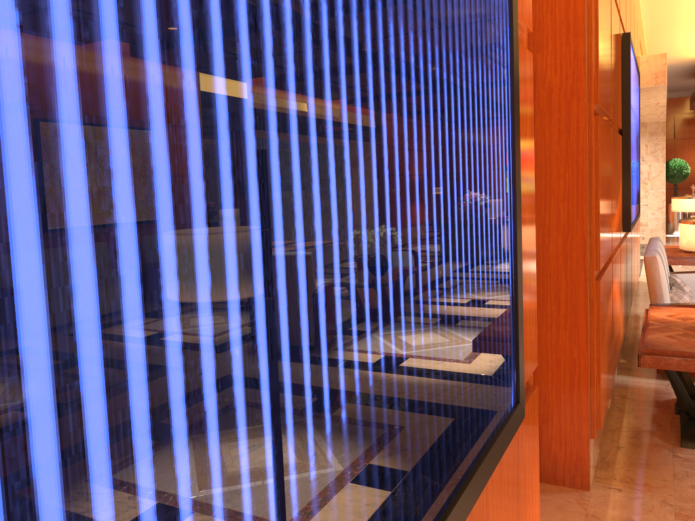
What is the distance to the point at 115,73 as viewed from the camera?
0.27 m

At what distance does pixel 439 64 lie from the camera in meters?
0.67

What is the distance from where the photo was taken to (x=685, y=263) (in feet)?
22.4

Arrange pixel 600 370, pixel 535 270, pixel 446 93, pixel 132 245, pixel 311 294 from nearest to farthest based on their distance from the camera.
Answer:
pixel 132 245 → pixel 311 294 → pixel 446 93 → pixel 535 270 → pixel 600 370

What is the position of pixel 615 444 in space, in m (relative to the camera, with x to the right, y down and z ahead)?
(1.55, 1.20, 3.48)

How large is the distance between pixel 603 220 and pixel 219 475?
3.05m

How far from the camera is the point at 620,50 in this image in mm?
4283

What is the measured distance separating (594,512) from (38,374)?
309 centimetres

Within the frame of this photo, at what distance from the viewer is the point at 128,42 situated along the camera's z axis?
0.28 m

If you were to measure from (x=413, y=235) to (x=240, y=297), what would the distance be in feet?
0.92

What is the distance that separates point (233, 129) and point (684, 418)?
4.00 m

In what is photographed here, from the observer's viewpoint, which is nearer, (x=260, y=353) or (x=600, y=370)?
(x=260, y=353)

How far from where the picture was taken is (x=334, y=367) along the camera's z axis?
46 cm

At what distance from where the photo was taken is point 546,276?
2.98 metres

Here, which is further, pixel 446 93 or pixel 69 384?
pixel 446 93

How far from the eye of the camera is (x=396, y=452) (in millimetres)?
563

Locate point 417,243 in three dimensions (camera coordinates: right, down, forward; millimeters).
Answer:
(70, 8, 609)

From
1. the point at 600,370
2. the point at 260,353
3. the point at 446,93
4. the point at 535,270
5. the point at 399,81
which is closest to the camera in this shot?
the point at 260,353

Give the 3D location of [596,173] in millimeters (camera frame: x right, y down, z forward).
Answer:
(1202, -304, 2898)

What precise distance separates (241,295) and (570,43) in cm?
287

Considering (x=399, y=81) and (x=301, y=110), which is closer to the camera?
(x=301, y=110)

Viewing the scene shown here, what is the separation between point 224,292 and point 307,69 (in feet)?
0.57

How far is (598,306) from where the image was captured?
9.67ft
